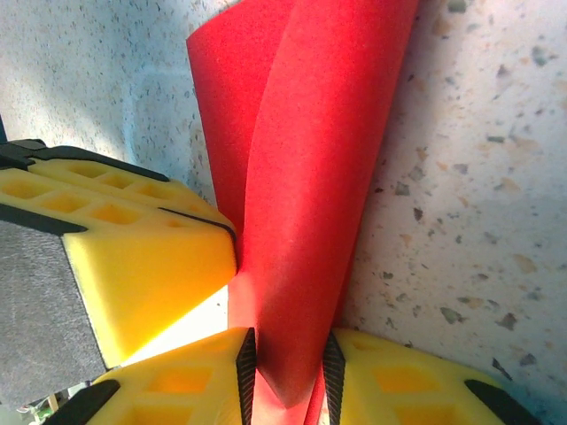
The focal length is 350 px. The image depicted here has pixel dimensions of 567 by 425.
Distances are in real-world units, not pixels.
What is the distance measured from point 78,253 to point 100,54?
135 millimetres

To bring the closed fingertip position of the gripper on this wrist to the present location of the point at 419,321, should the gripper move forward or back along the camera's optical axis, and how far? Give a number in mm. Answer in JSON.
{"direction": "back", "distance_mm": 19}

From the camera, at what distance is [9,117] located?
1.436 feet

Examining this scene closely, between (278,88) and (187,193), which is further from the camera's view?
(187,193)

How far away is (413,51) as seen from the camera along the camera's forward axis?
0.199 ft

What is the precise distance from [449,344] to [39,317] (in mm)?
89

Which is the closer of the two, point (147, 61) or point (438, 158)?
point (438, 158)

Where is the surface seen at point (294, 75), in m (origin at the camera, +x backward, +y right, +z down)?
(-0.064, 0.002, -0.026)

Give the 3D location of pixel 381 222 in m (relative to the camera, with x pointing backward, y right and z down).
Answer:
(-0.074, 0.021, 0.001)

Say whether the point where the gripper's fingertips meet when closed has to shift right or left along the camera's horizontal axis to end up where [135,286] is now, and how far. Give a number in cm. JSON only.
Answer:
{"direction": "left", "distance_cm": 3.6}

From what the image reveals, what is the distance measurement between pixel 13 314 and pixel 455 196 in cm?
9.6

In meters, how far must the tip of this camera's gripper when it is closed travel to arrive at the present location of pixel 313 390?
0.017

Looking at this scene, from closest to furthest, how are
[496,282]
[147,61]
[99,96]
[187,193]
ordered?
[496,282], [187,193], [147,61], [99,96]

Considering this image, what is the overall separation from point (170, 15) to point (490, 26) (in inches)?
3.93

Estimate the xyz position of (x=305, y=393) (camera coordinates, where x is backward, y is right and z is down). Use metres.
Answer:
(-0.093, 0.006, 0.048)

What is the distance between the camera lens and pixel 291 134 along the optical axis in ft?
0.220

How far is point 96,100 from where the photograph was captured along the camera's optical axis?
0.611 feet

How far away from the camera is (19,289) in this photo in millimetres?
75

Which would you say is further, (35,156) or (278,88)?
(35,156)

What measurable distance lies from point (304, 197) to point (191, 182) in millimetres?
73

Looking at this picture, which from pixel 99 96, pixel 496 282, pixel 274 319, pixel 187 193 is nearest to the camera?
pixel 496 282

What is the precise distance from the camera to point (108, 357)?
80 millimetres

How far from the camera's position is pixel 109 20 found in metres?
0.149

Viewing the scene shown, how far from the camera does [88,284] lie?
0.074 metres

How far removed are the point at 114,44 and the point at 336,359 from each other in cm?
15.7

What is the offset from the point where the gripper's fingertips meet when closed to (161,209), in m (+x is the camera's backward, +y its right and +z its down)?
(-0.001, -0.035, -0.036)

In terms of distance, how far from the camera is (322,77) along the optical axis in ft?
0.197
